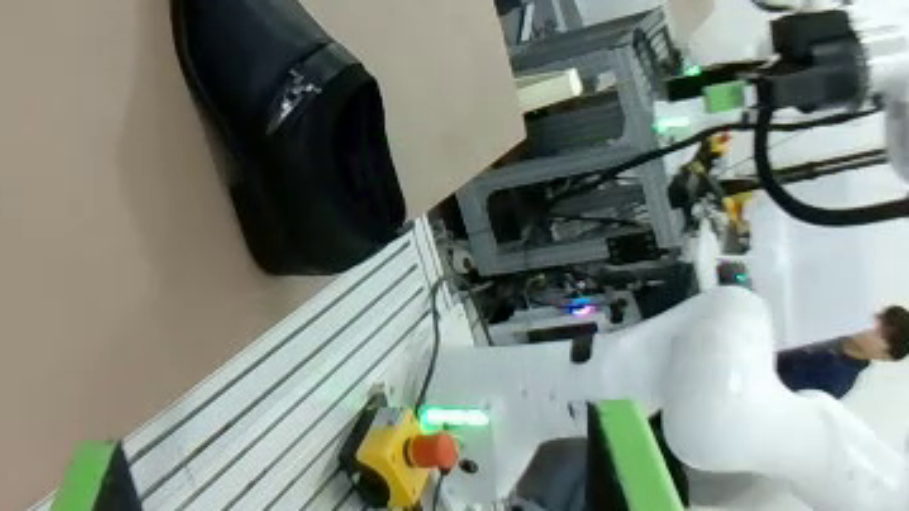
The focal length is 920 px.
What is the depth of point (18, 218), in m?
0.451
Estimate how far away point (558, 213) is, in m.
2.781
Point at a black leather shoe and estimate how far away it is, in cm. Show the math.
Pixel: (292, 107)
Opposite edges: (202, 105), (349, 50)
Size in the image = sqrt((349 - 202)^2 + (105 - 50)^2) = 157 px
Actual size ≈ 10.2 cm
Depth = focal length * actual size / size in the image = 920 * 10.2 / 157 = 59.8 cm
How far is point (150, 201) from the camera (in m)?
0.540
